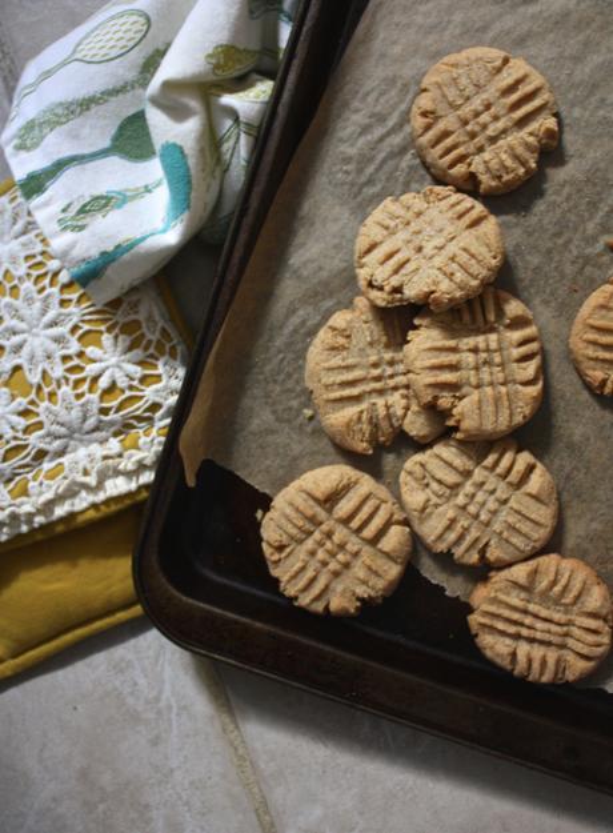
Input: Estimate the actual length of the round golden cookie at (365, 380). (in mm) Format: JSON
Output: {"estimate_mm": 57}
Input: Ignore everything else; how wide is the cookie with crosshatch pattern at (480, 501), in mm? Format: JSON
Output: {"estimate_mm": 64}
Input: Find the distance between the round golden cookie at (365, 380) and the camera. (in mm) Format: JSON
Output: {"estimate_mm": 473}
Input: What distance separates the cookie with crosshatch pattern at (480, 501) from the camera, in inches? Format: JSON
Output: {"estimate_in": 18.6}
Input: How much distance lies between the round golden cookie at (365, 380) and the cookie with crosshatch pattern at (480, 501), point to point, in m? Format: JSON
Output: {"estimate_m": 0.067}
